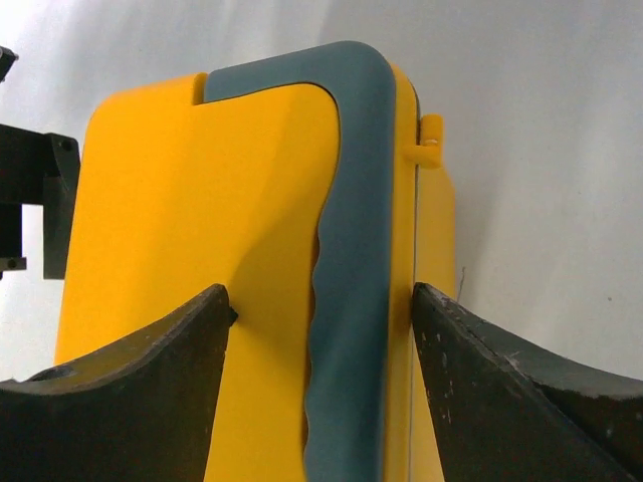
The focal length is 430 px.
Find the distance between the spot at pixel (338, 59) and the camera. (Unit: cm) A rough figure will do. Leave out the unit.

14

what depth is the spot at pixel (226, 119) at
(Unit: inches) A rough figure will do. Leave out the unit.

6

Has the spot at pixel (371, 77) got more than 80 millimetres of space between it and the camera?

Yes

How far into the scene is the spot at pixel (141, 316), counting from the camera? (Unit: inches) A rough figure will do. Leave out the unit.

6

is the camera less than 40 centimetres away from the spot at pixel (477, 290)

Yes

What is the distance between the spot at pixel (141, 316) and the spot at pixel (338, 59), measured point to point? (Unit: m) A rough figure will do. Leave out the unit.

0.12

